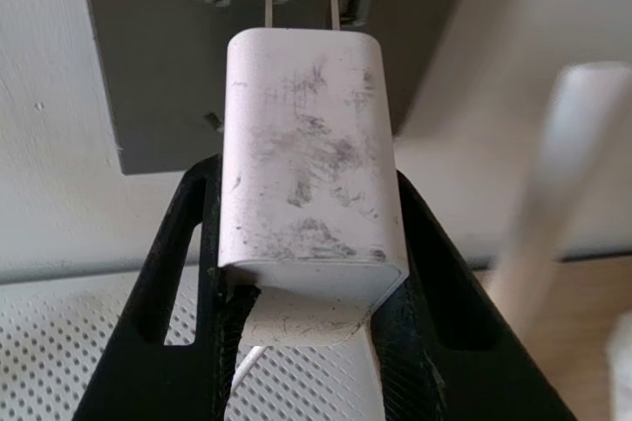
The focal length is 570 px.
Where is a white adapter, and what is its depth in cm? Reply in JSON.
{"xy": [311, 220], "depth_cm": 9.2}
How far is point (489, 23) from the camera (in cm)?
15.8
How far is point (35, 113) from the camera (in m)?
0.166
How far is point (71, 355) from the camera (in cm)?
22.3
